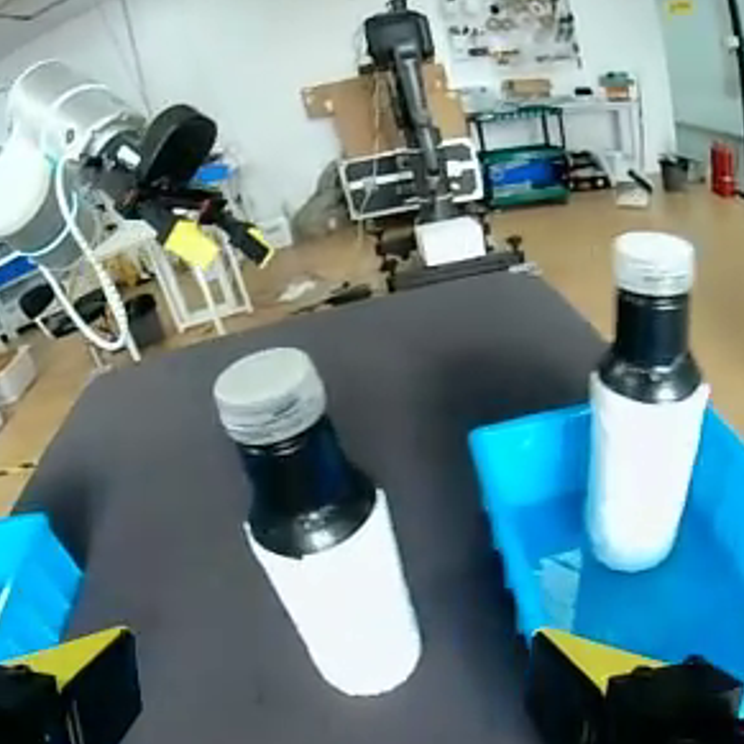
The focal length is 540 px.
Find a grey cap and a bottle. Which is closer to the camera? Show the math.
Grey cap: at (269, 395), depth ≈ 18.9 cm
Bottle: at (650, 395), depth ≈ 23.4 cm
Depths: 18.9 < 23.4
Closer to the camera: grey cap
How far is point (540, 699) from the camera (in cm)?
9.2
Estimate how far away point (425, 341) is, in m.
0.609
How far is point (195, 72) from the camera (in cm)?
314.5
